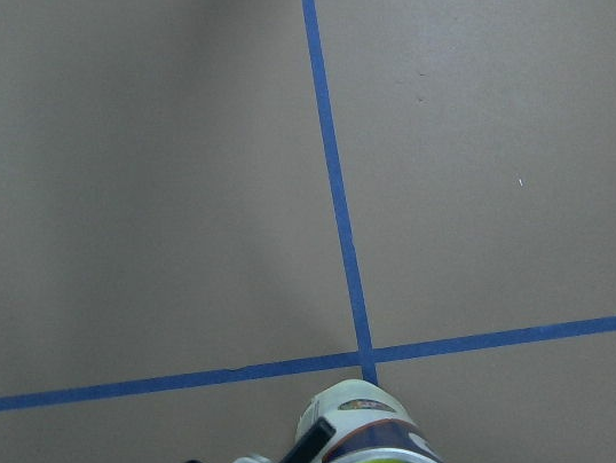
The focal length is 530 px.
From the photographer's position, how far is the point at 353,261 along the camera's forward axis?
39.2 cm

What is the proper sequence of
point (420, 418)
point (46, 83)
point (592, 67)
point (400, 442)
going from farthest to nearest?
1. point (46, 83)
2. point (592, 67)
3. point (420, 418)
4. point (400, 442)

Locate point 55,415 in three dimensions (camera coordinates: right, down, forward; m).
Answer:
(-0.189, 0.138, 0.392)

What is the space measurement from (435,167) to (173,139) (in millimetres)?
207

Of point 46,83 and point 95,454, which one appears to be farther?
point 46,83

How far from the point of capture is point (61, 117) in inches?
17.07

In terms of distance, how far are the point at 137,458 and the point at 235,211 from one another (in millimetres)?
195

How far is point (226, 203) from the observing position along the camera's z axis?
1.341ft

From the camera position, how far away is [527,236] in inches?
15.15

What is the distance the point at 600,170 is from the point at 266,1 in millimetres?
291

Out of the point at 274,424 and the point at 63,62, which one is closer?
the point at 274,424

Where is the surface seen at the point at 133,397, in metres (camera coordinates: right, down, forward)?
(-0.130, 0.123, 0.390)

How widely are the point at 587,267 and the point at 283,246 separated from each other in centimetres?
21.9

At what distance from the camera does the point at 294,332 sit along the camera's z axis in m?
0.387

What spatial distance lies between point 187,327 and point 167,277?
41mm

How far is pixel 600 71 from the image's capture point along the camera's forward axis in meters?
0.401

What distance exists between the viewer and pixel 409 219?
395 mm

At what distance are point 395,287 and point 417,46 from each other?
190 millimetres

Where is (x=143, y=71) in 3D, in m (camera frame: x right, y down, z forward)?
(-0.135, -0.132, 0.434)

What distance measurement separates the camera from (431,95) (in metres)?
0.409

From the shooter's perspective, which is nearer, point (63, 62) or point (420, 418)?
point (420, 418)

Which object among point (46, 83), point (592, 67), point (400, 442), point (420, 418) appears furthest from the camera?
point (46, 83)

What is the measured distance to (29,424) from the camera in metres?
0.393
